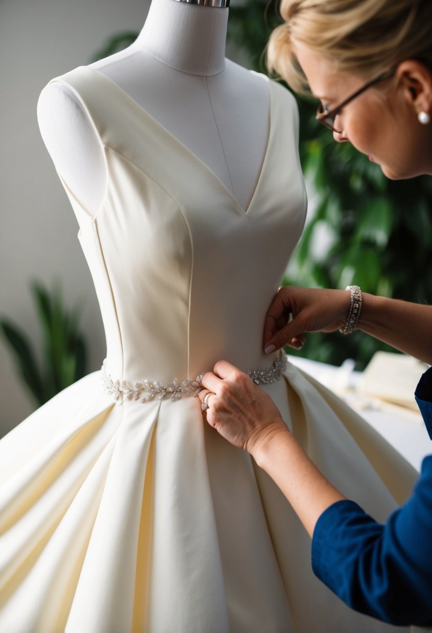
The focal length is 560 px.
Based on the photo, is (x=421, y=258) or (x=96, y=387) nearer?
(x=96, y=387)

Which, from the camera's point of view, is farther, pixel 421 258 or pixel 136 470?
pixel 421 258

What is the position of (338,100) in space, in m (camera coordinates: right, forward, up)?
(0.15, 0.69, 0.26)

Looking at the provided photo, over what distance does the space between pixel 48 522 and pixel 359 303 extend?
0.62 meters

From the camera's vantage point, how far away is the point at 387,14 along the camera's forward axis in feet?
2.02

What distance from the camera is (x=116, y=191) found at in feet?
2.50

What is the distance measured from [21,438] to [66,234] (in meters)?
1.24

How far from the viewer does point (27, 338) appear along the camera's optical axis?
197cm

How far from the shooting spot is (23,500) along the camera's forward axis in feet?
2.61

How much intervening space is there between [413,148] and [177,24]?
0.41 m

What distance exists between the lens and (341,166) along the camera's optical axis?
7.71 feet

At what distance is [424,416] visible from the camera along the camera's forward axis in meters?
0.85

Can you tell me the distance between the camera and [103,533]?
0.72 metres

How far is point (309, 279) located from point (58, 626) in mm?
1910

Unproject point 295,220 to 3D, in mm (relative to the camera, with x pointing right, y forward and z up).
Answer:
(126, 889, 151)

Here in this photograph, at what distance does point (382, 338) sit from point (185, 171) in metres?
0.50

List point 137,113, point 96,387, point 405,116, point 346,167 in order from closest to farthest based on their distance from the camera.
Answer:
point 405,116, point 137,113, point 96,387, point 346,167

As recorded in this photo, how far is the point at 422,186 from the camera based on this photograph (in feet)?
7.52

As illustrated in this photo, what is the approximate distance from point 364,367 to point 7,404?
5.07 ft

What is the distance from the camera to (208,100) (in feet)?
2.88

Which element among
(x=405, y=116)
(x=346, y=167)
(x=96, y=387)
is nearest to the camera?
(x=405, y=116)

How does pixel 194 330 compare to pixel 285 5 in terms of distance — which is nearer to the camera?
pixel 285 5

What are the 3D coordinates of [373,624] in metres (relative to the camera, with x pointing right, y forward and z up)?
(0.24, 0.85, -0.46)
